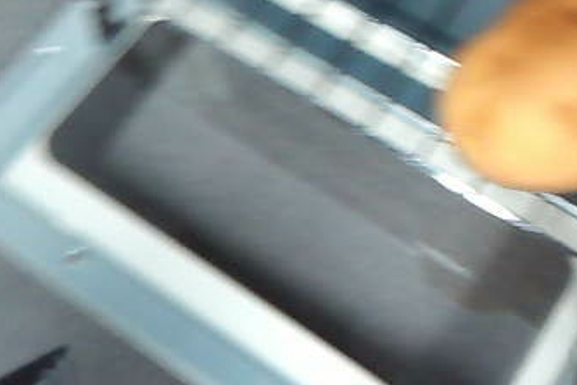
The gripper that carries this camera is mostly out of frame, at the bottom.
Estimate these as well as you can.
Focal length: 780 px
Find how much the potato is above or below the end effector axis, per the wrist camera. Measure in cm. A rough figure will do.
2 centimeters up
